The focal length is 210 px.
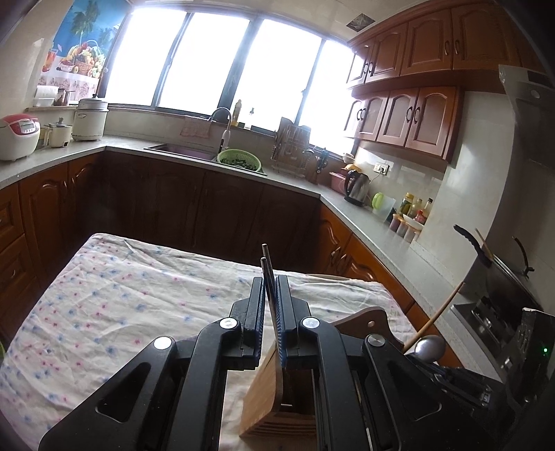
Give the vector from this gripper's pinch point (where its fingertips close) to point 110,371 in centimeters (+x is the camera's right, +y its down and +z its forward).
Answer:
(-19.3, 14.2, 3.4)

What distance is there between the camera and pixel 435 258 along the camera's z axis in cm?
72.6

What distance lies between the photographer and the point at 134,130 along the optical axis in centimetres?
146.6

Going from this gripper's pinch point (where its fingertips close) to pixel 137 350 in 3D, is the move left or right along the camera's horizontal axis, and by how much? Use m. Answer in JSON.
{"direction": "left", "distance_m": 0.172}

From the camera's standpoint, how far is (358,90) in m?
1.376

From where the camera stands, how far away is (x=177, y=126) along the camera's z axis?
1.511 m

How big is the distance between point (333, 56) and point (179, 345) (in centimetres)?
239.8

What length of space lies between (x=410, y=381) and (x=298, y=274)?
1.541ft

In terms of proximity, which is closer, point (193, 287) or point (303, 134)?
point (193, 287)

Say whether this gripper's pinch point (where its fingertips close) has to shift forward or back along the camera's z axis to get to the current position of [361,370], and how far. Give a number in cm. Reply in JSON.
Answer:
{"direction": "back", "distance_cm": 7.4}

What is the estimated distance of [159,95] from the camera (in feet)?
4.999

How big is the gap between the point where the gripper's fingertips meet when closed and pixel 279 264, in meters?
1.382

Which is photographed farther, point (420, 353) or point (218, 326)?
point (420, 353)

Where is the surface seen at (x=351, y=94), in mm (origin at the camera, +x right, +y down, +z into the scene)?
(754, -1189, 1537)

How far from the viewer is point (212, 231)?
52.89 inches

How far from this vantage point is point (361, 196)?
1.395 metres

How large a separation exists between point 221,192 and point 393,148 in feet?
3.686

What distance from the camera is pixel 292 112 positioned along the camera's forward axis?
1767 millimetres

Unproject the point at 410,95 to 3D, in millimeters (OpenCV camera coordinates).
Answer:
(861, -791, 886)

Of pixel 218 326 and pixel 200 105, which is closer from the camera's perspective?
pixel 218 326

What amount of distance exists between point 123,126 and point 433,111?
2276mm

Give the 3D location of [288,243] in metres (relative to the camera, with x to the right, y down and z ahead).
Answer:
(0.144, 0.101, 1.422)

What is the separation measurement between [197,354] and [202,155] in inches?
61.67

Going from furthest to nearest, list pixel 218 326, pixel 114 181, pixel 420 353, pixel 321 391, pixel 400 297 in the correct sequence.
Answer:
pixel 114 181, pixel 400 297, pixel 420 353, pixel 218 326, pixel 321 391

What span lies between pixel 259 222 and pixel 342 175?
78.2cm

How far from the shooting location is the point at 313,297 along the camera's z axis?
440mm

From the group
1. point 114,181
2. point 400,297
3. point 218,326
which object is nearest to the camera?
point 218,326
